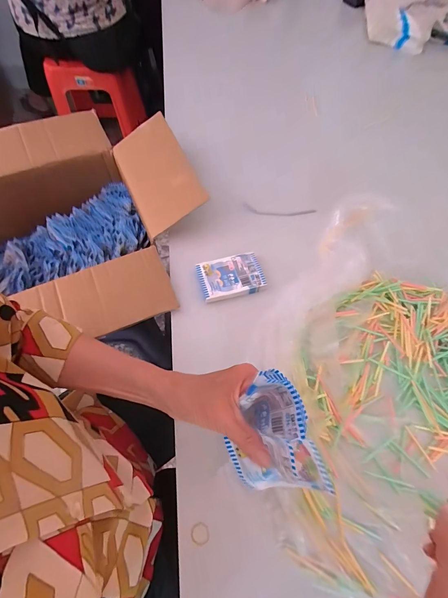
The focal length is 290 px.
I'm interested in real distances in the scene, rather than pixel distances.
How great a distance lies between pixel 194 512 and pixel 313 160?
1.289 m

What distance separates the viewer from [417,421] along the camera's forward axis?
16.00 inches

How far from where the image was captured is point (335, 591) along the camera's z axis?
323 mm

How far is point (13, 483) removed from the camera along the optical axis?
0.206 metres

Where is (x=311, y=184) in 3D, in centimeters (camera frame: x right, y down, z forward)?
(39.6, -51.8, 132.5)

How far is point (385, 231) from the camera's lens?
484mm

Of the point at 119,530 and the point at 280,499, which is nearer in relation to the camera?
the point at 119,530

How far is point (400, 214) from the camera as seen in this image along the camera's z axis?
1.621 ft

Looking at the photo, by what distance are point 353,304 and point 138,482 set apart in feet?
1.257

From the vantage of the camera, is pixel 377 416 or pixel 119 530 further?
pixel 377 416

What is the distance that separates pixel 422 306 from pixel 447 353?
0.077 meters

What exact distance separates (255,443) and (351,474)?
0.206 meters

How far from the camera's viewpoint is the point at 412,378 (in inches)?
16.74

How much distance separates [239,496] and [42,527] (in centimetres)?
22.5

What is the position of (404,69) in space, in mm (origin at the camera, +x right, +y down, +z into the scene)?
(555, -705, 901)

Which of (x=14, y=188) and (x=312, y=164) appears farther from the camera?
(x=312, y=164)

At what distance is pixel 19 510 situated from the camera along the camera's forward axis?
0.654 ft

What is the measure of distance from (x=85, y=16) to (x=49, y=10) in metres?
0.093

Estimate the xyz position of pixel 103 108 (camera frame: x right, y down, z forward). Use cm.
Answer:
(-52.9, -83.6, 129.0)

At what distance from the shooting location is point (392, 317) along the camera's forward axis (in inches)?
17.72

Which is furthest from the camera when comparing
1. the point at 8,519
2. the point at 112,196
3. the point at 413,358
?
the point at 112,196

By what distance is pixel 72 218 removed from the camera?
0.619m

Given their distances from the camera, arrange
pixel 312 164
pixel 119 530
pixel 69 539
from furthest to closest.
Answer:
pixel 312 164
pixel 119 530
pixel 69 539
